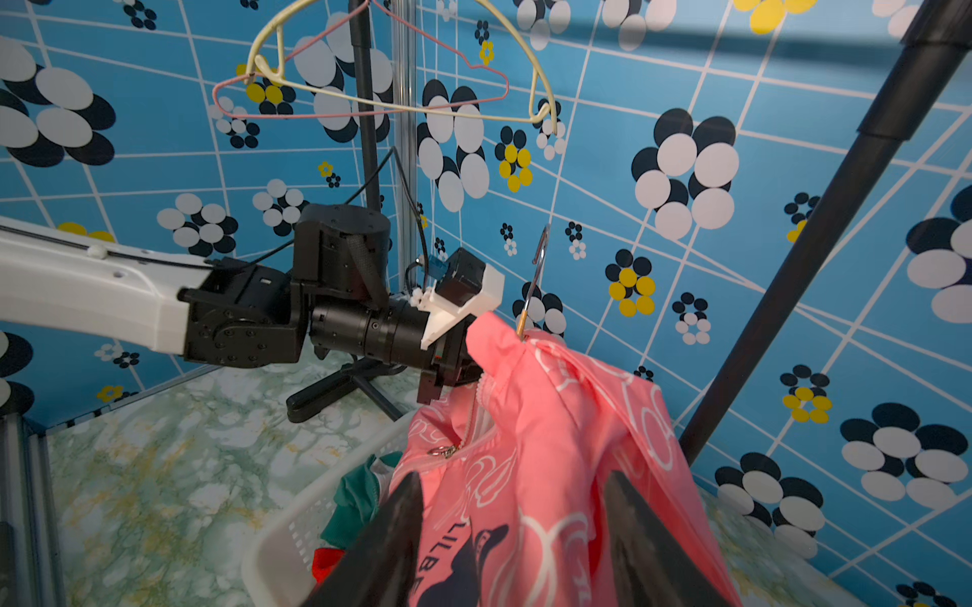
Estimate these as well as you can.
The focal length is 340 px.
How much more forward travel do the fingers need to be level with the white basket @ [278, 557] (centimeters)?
Looks like 15.3cm.

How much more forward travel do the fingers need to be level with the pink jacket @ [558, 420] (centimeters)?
Looks like 4.7cm.

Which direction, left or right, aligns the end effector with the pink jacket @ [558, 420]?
For the pink jacket @ [558, 420], it's right.

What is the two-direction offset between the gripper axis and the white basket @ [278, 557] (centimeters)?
Move 25.7cm left and 32.6cm down.

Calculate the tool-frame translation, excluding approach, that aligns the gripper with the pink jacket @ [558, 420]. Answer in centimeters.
It's 2.2cm right and 2.2cm down in the gripper's frame.

